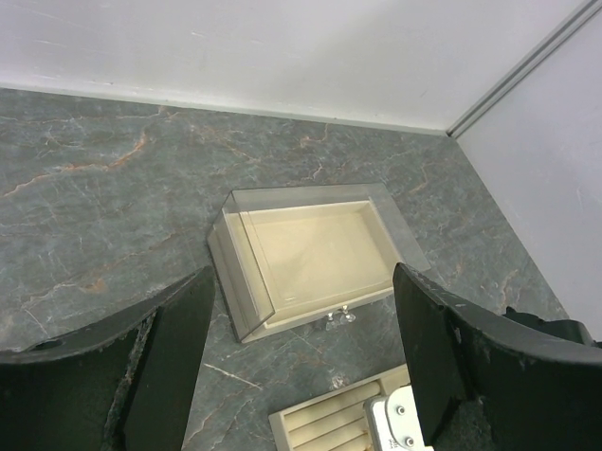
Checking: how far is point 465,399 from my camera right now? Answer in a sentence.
The camera sees point 465,399 at a depth of 8.3 centimeters.

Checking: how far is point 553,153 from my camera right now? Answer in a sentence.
The camera sees point 553,153 at a depth of 80.2 centimeters.

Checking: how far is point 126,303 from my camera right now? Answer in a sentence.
The camera sees point 126,303 at a depth of 38.0 centimeters.

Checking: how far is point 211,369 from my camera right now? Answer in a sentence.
The camera sees point 211,369 at a depth of 38.5 centimeters.

